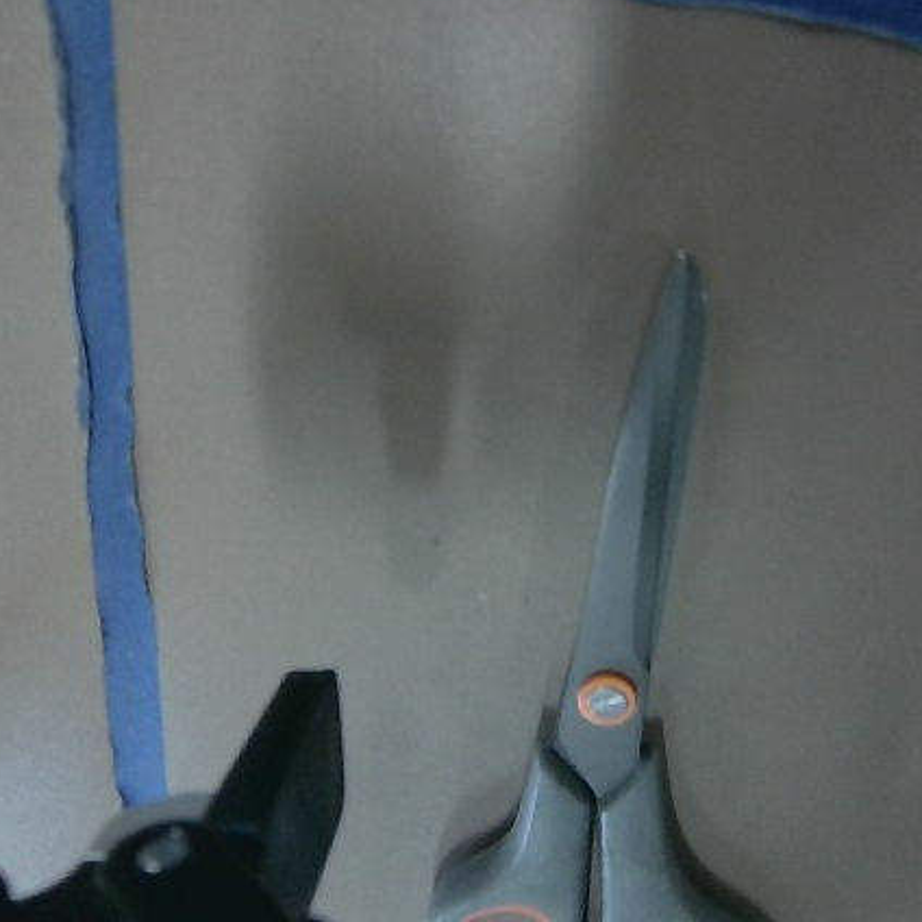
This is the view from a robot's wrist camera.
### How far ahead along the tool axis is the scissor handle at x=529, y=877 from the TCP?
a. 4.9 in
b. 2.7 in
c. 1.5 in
c. 1.5 in

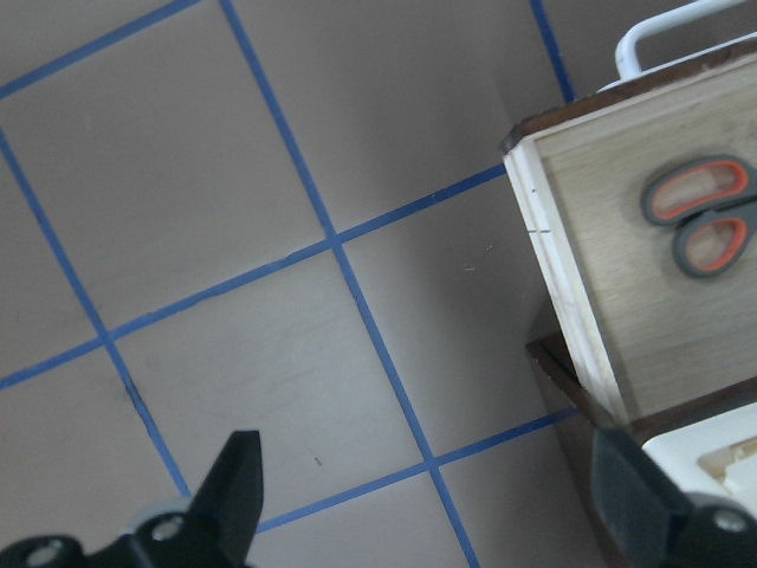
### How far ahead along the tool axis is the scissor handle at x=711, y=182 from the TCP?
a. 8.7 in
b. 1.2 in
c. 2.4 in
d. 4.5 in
a. 8.7 in

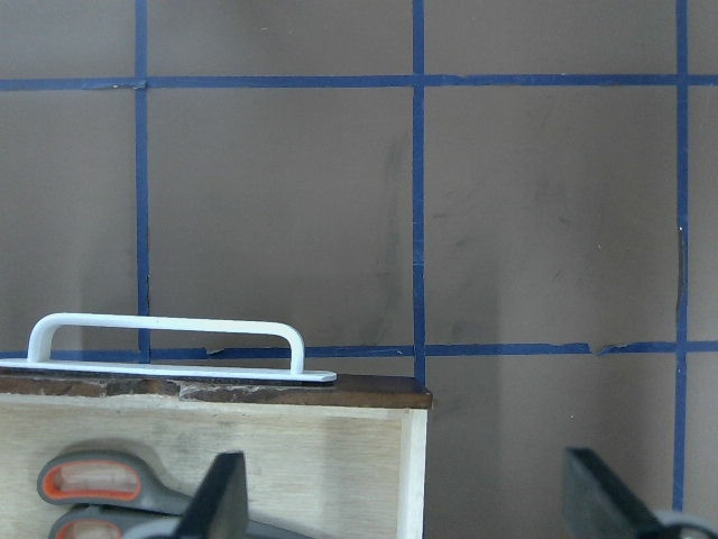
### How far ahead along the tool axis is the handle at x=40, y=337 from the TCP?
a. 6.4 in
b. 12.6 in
a. 6.4 in

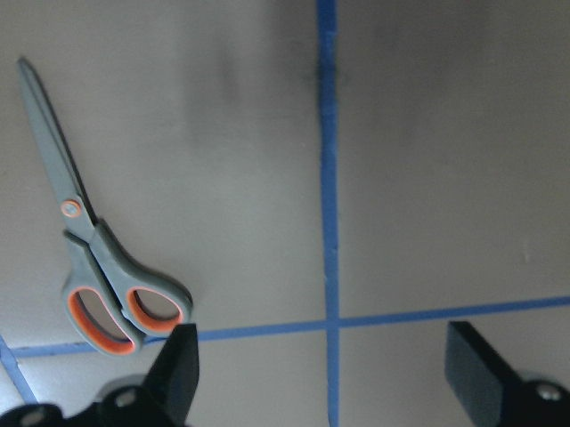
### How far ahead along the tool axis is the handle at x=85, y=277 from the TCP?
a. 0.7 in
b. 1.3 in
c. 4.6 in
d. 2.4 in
c. 4.6 in

